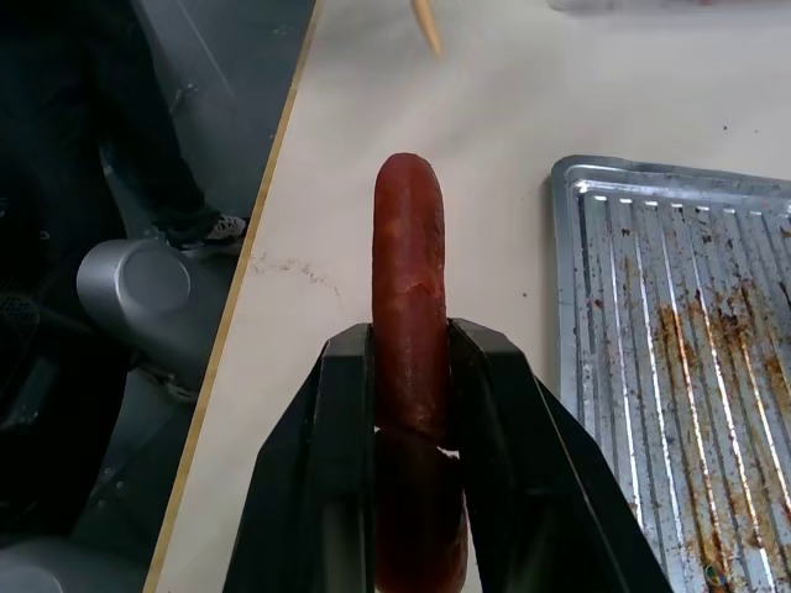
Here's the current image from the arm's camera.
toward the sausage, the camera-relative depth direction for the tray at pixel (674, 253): closer
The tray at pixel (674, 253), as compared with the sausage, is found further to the right in the image.
